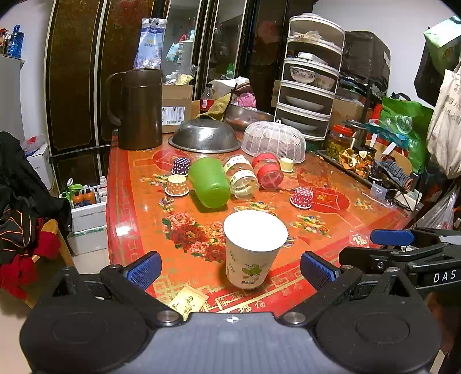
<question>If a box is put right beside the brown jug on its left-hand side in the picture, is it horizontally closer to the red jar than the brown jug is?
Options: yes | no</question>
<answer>no</answer>
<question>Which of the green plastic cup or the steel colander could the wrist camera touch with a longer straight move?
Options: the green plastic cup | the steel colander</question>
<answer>the steel colander</answer>
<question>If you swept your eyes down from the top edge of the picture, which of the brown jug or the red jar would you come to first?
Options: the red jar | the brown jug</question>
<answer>the brown jug</answer>
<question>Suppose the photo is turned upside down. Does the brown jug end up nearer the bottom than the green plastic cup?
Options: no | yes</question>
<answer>yes</answer>
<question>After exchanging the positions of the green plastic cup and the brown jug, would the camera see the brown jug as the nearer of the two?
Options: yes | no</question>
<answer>yes</answer>
